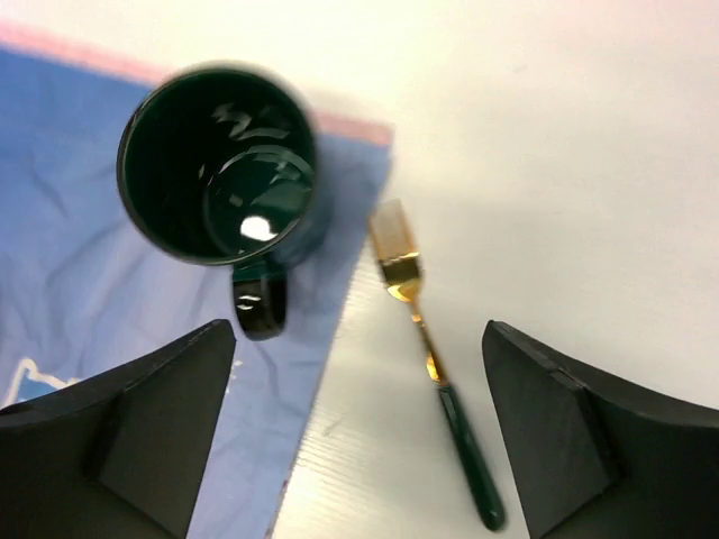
Query: Guess how far the gold fork at (444, 393) is from the lens. Reply in plain English.
Result: 24.9 cm or so.
Query: Guess how far the point at (638, 87) is from the lens. Reply in plain English.
Result: 27.1 cm or so.
Query: Guess how far the dark green mug at (219, 168) is from the lens. Reply in plain English.
Result: 25.2 cm or so.
Query: Guess how far the point at (72, 511) is from the lens. Reply in plain English.
Result: 7.0 cm or so.
Query: Guess how far the point at (109, 189) is from the lens. Reply in plain English.
Result: 27.2 cm or so.
